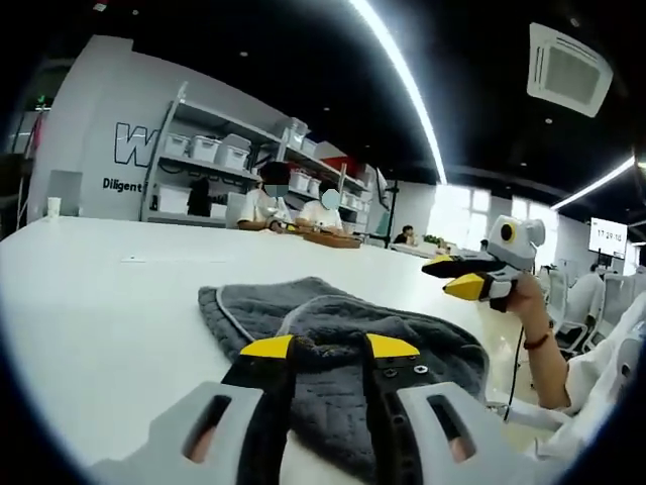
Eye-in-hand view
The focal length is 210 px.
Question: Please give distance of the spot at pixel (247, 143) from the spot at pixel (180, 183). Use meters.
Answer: 0.98

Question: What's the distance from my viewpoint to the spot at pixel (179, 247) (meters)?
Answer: 0.50

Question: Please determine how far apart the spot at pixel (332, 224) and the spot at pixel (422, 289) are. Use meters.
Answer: 1.61

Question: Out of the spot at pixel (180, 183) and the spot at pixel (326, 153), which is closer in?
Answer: spot at pixel (180, 183)

